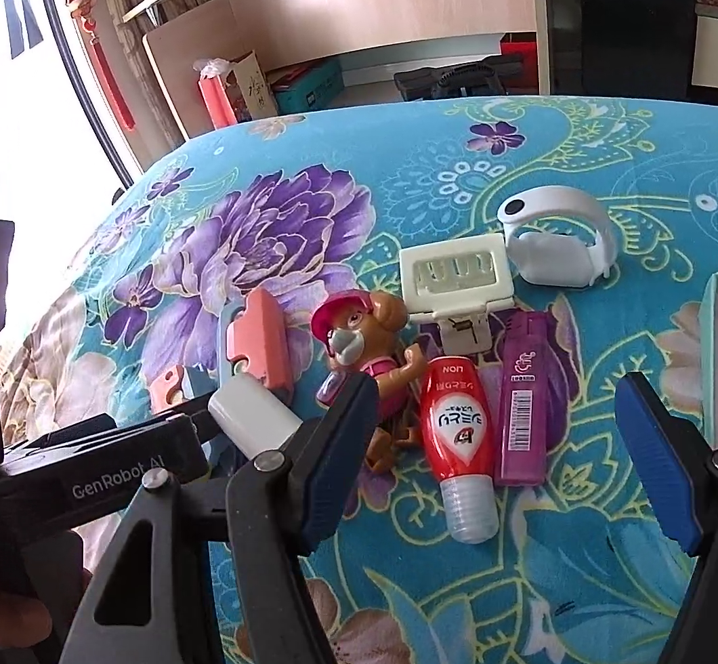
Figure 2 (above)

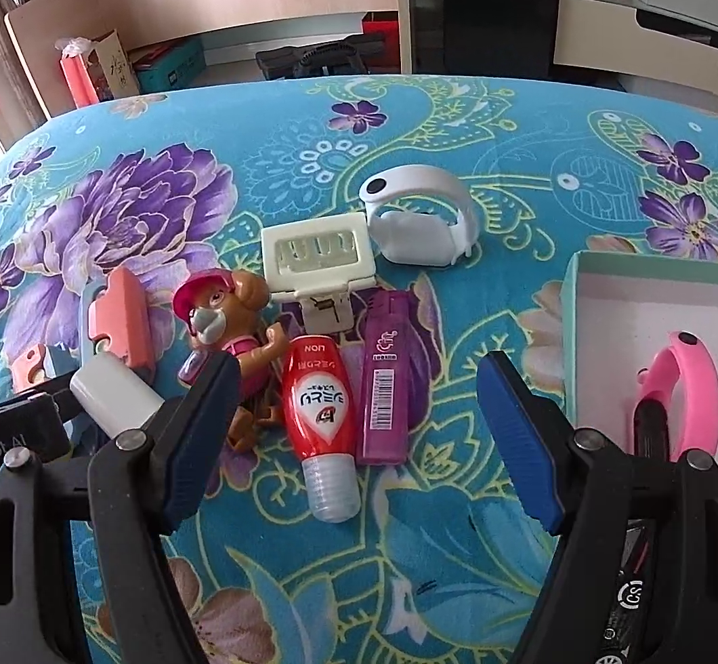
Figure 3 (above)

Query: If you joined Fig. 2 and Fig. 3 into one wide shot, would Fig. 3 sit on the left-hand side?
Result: no
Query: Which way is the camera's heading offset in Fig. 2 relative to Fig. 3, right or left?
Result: left
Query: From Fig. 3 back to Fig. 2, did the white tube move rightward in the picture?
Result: yes
